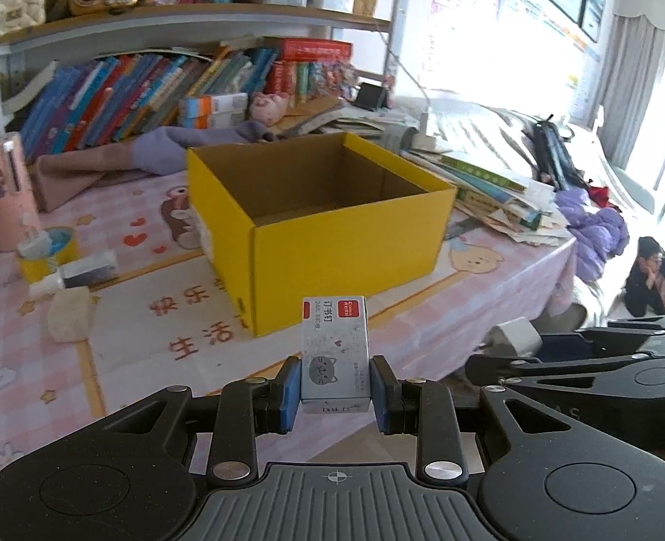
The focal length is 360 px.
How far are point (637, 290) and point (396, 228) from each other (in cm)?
231.0

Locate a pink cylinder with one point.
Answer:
(6, 195)

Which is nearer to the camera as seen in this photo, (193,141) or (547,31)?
(193,141)

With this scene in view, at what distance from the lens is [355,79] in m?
0.891

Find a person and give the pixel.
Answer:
(657, 277)

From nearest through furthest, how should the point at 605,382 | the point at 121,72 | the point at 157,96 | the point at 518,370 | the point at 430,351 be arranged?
the point at 605,382 → the point at 518,370 → the point at 430,351 → the point at 121,72 → the point at 157,96

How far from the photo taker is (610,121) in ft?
8.379

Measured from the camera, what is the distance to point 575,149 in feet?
6.089

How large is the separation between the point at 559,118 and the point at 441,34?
102.1 cm

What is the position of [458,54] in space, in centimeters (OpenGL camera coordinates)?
(56.4, 98.5, -136.2)

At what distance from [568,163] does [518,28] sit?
0.822 m

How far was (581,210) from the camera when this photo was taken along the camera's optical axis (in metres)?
1.289

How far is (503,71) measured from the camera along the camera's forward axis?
62.37 inches

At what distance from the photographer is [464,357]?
0.520m

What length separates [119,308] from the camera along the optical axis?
0.338 metres

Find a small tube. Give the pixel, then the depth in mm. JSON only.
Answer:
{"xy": [79, 273], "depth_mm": 332}

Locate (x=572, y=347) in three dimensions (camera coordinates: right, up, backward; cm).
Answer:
(14.5, -4.6, -18.0)

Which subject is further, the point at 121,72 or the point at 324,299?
the point at 121,72

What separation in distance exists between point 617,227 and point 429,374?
1.493 meters

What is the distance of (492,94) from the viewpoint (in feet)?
5.340

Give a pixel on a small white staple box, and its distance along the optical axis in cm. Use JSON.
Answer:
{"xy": [334, 353], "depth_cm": 14.8}

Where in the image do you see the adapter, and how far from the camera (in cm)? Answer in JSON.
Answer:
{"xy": [514, 336], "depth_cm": 19.4}

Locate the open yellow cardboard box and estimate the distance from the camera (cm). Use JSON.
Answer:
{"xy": [337, 239], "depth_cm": 31.8}
